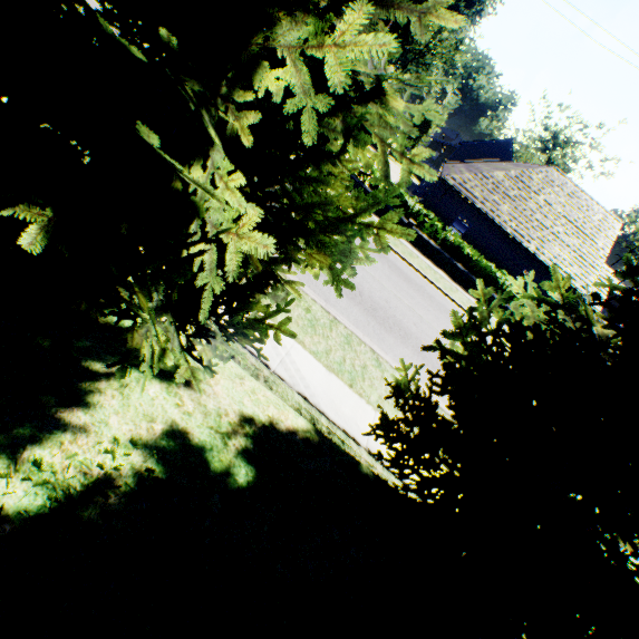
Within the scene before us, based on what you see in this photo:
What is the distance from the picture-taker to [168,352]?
2660 millimetres

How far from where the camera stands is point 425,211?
19772 mm

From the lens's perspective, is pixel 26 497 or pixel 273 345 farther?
pixel 273 345

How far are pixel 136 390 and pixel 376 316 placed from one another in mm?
8135

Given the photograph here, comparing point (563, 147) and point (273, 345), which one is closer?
point (273, 345)

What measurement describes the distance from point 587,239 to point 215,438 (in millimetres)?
26095

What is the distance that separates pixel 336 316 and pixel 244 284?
19.6 feet

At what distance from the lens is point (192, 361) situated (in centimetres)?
467

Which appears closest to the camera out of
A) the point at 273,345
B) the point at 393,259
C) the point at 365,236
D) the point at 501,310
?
the point at 365,236

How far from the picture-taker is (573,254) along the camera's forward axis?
21592 mm

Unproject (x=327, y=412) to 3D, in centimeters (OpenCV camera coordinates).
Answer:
(14, 173, 674)

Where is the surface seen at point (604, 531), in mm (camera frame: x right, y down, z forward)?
(2964, 2200, 3866)

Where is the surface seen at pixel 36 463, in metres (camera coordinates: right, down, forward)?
(-2.32, 1.17, 2.90)

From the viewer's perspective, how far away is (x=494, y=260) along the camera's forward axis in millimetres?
21882

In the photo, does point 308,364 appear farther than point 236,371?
Yes

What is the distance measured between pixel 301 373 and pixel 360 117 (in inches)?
199

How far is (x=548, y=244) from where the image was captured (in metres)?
21.3

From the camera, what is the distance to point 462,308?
17.1m

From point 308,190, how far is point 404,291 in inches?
466

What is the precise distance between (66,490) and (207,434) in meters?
1.36

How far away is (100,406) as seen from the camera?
11.7 ft

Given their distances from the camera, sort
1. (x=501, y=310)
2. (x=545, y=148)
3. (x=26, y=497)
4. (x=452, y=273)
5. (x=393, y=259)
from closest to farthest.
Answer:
(x=26, y=497) → (x=501, y=310) → (x=393, y=259) → (x=452, y=273) → (x=545, y=148)

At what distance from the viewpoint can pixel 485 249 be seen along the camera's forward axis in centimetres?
2177
